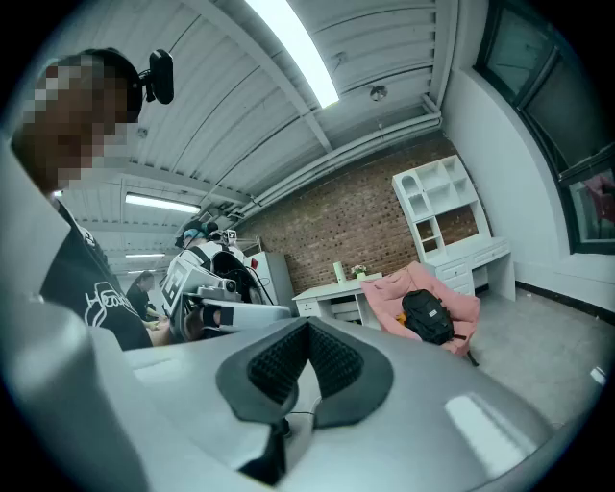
Which of the surface at (177, 264) and the surface at (339, 283) is at the front, depth-wise? the surface at (177, 264)
Depth reading at the surface at (429, 212)? Use centimeters. about 142 centimetres
What's the z-distance of the surface at (350, 285) from the camera? Use centimeters. about 178 centimetres
Is the surface at (414, 213) or the surface at (189, 325) the nearer one? the surface at (189, 325)
For this image, determine the depth of the surface at (268, 256). Use centimeters. about 221 centimetres
Find the distance between the surface at (189, 325) and the surface at (268, 256). Use centimeters. about 214 centimetres
how far is it the surface at (429, 212) to the surface at (350, 285)
Use centimeters. about 134 centimetres
Between the surface at (177, 264) and the surface at (414, 213), how far is it? Use centimeters. about 214 centimetres
